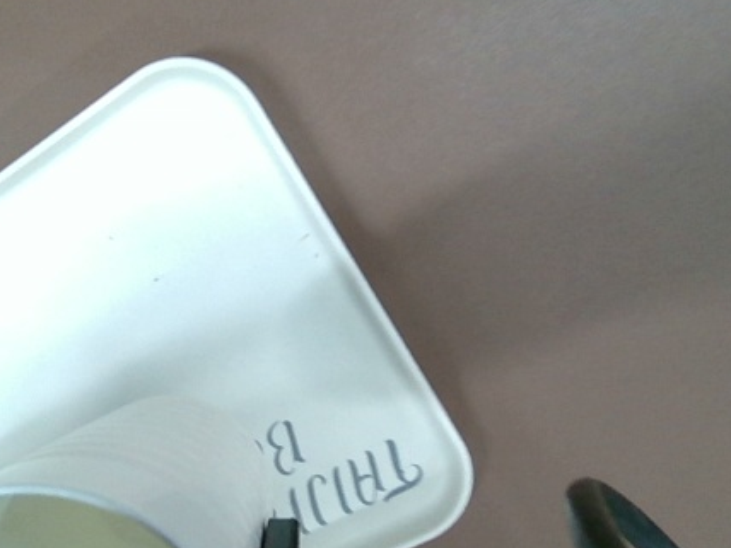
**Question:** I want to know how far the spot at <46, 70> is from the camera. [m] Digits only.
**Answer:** 0.255

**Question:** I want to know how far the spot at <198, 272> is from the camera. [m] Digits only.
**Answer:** 0.266

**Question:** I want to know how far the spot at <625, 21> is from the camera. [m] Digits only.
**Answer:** 0.245

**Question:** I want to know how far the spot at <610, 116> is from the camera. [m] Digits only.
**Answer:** 0.252

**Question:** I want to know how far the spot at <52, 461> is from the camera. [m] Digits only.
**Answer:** 0.130

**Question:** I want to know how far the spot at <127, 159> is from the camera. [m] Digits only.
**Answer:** 0.257

